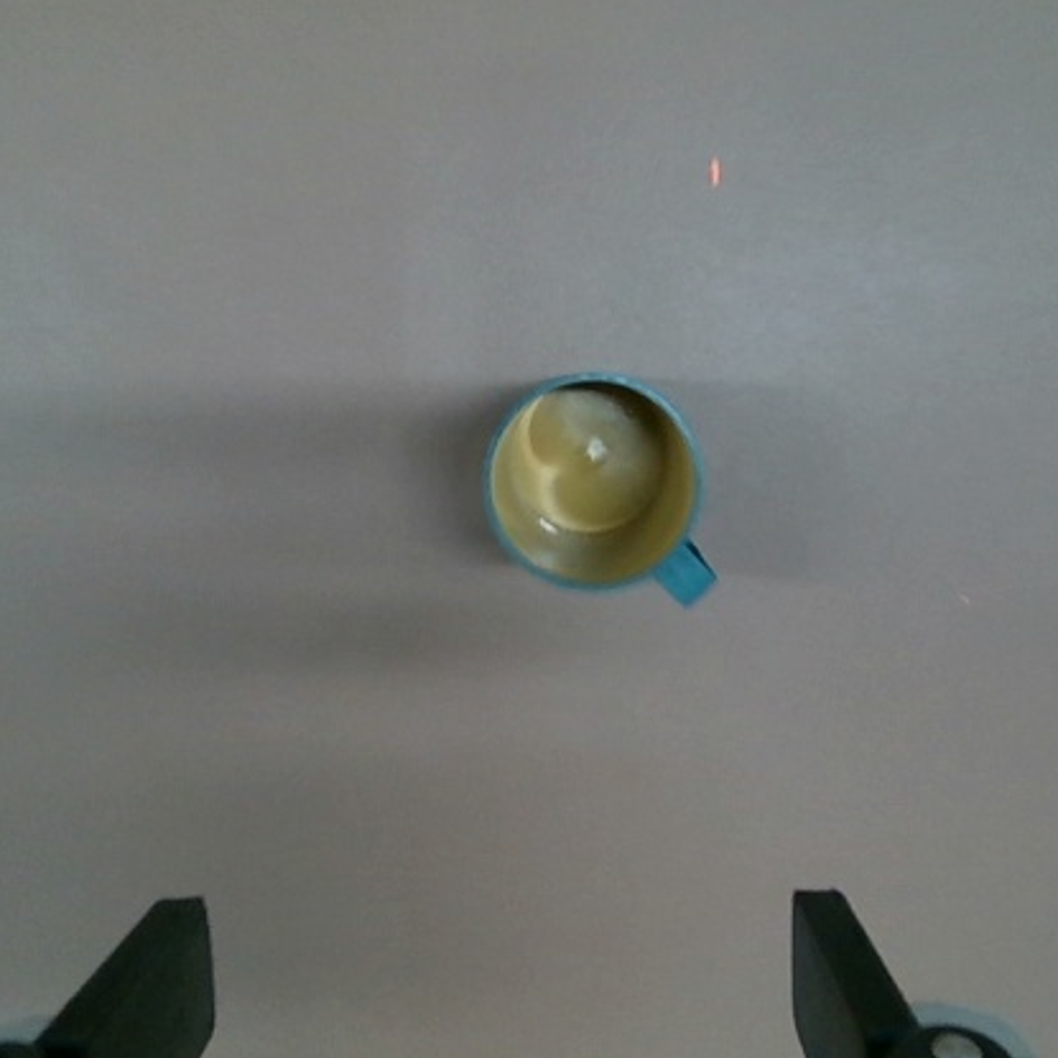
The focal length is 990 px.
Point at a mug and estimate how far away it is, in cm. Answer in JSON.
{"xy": [592, 478], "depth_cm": 46.1}
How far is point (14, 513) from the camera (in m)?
0.473
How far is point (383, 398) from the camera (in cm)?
45.9
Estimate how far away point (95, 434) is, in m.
0.465
